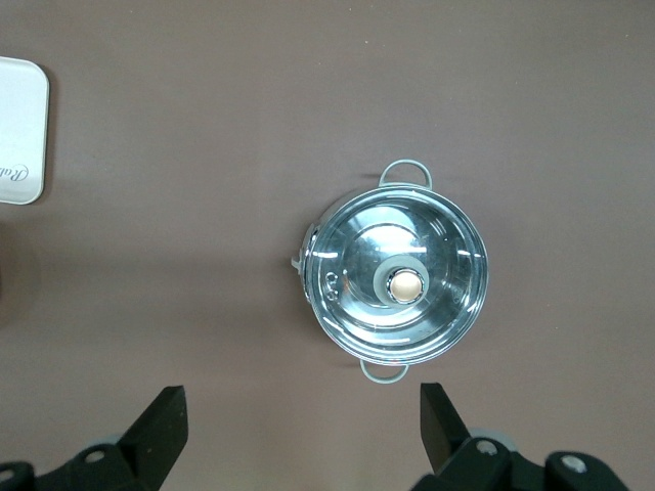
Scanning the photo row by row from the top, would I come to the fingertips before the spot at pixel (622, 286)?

no

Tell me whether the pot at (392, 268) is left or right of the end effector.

right

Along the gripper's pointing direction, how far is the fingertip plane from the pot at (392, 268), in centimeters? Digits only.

32.3

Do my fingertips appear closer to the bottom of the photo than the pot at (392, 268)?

yes

